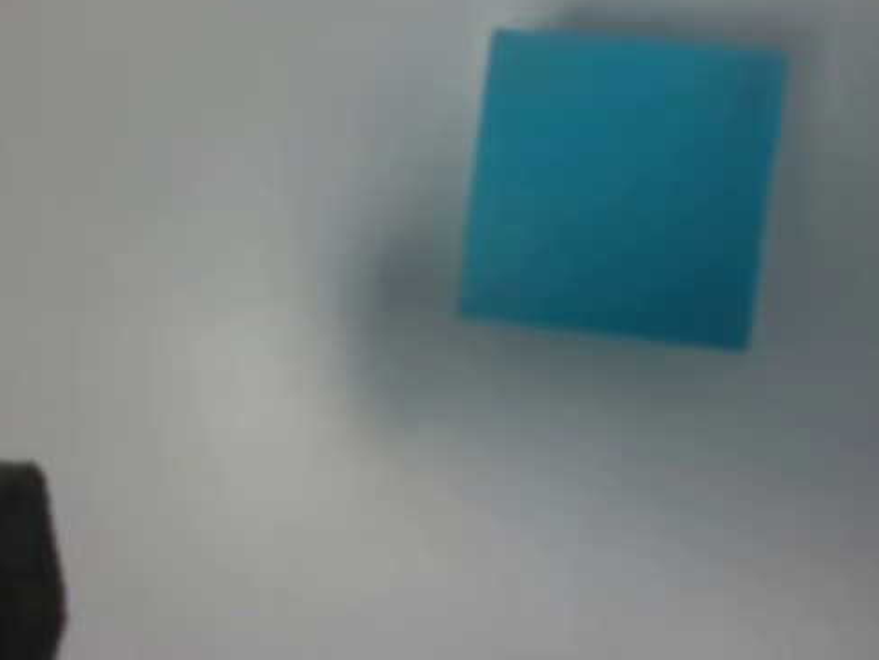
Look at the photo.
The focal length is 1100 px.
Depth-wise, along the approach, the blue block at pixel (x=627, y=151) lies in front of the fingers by 4.2 cm.
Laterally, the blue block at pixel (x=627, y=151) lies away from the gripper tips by 2.5 cm to the right.
